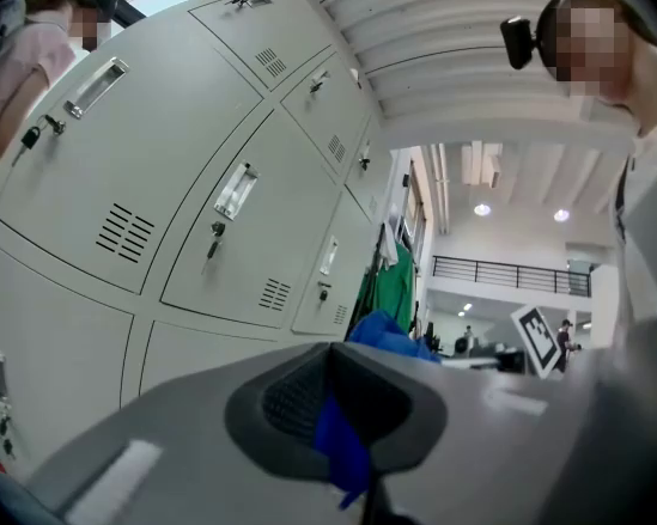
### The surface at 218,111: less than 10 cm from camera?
Nope.

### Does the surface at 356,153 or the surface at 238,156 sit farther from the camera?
surface at 356,153

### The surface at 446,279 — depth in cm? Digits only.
550.0

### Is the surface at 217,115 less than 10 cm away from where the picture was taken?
Nope.

